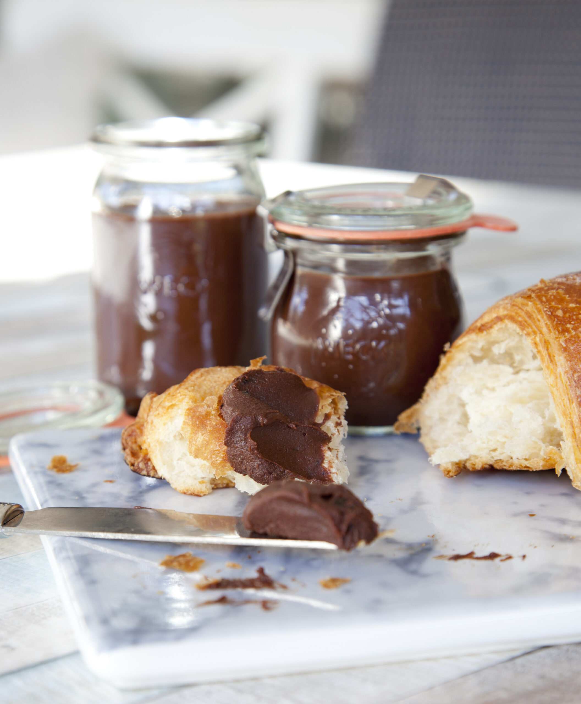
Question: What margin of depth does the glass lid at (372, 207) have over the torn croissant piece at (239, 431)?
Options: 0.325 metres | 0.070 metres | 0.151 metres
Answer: 0.070 metres

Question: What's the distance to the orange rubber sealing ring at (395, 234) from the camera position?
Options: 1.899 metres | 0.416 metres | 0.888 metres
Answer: 0.416 metres

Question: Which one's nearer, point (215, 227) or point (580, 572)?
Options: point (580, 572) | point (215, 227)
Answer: point (580, 572)

